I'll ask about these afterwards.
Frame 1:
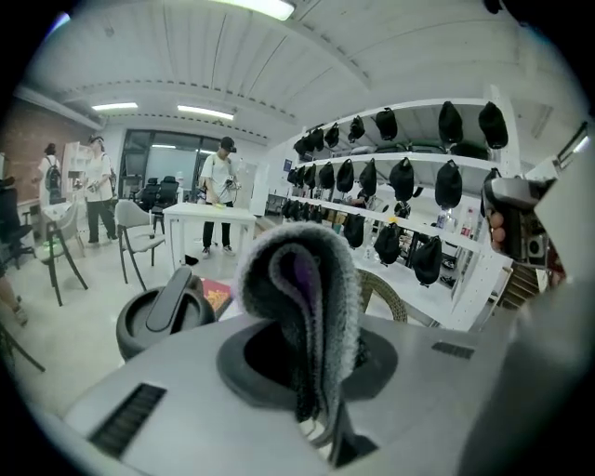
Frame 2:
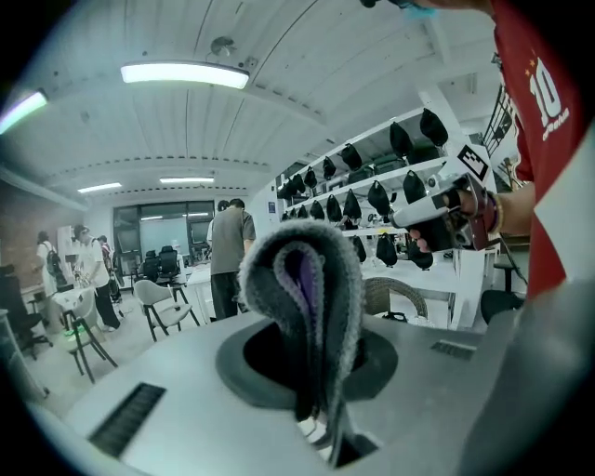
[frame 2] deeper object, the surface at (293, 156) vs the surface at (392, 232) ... surface at (293, 156)
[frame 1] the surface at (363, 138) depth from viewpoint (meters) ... 1.4
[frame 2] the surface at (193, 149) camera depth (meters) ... 2.1
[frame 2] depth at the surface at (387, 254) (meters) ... 0.9
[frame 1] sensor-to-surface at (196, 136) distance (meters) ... 3.2
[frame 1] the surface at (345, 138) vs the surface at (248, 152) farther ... surface at (248, 152)
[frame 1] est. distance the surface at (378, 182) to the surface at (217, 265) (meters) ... 2.3
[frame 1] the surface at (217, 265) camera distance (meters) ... 1.7
